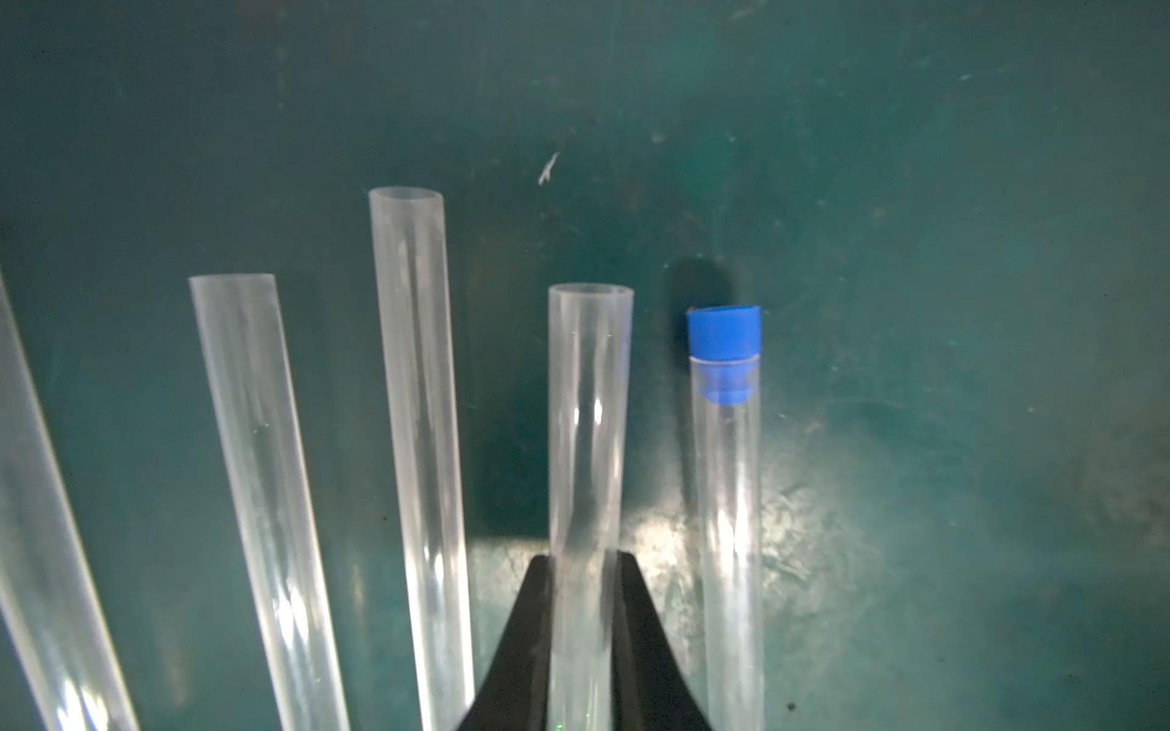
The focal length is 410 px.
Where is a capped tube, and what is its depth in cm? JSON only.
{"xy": [729, 507], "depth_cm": 10.2}
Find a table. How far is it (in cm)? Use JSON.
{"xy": [949, 190], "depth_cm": 9.4}
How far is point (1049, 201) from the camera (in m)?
0.094
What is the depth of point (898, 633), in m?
0.110
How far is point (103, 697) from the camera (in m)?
0.112
